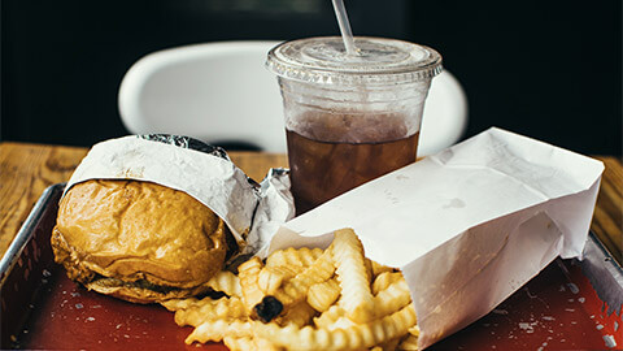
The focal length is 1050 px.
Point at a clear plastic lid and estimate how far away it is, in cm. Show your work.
Position in the image: (357, 66)
Edge pixels: (266, 60), (440, 63)
Span in the image = √((440 − 266)² + (63 − 60)²) = 174 px
True span ≈ 10.8 cm
Distance from the camera = focal length × true span / span in the image = 1050 × 10.8 / 174 = 65.2 cm
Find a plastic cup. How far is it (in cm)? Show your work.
Position in the image: (349, 111)
Edge pixels: (292, 194), (397, 40)
Span in the image = √((397 − 292)² + (194 − 40)²) = 186 px
True span ≈ 11.8 cm
Distance from the camera = focal length × true span / span in the image = 1050 × 11.8 / 186 = 66.6 cm
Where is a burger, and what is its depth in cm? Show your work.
Position in the image: (138, 239)
Edge pixels: (55, 226), (226, 255)
Span in the image = √((226 − 55)² + (255 − 226)²) = 173 px
True span ≈ 9.8 cm
Distance from the camera = focal length × true span / span in the image = 1050 × 9.8 / 173 = 59.5 cm
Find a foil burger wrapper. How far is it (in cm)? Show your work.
Position in the image: (196, 181)
Edge pixels: (92, 147), (292, 215)
Span in the image = √((292 − 92)² + (215 − 147)²) = 211 px
True span ≈ 12.6 cm
Distance from the camera = focal length × true span / span in the image = 1050 × 12.6 / 211 = 62.7 cm
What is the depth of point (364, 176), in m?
0.67
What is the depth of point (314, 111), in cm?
66.8
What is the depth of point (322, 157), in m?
0.67
